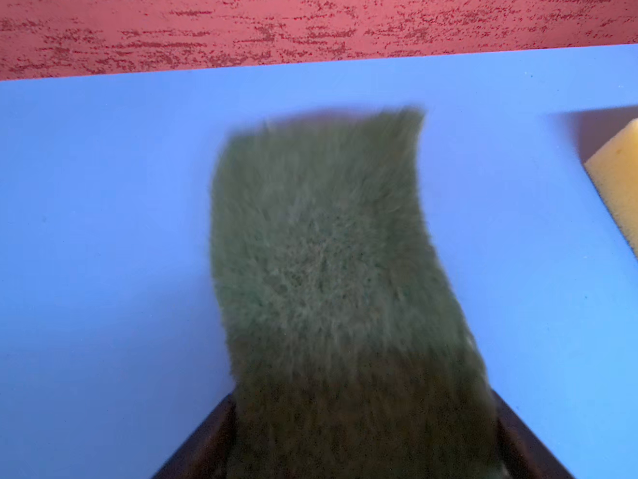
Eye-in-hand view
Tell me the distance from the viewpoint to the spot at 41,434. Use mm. 112 millimetres
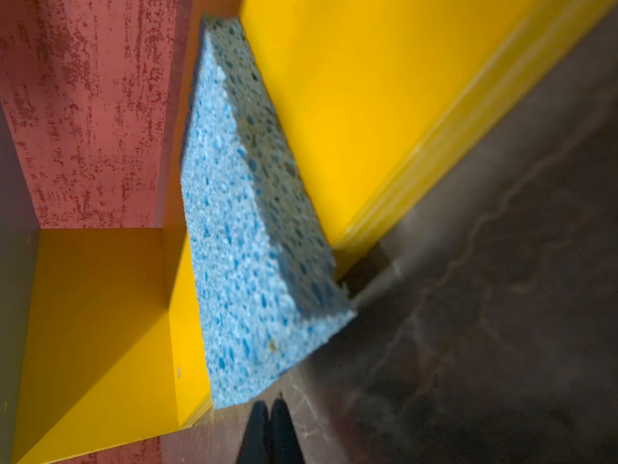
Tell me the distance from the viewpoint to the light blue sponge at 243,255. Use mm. 85 millimetres
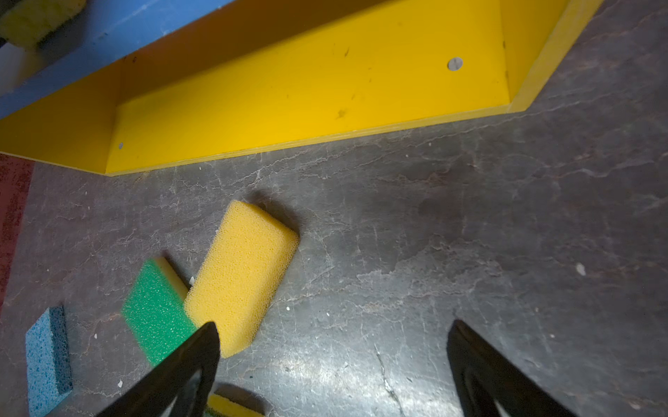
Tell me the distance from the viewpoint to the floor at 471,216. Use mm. 166 millimetres
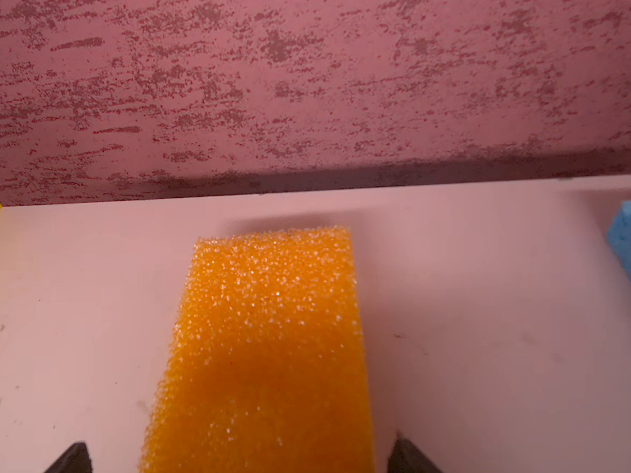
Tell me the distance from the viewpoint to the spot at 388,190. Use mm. 208 millimetres
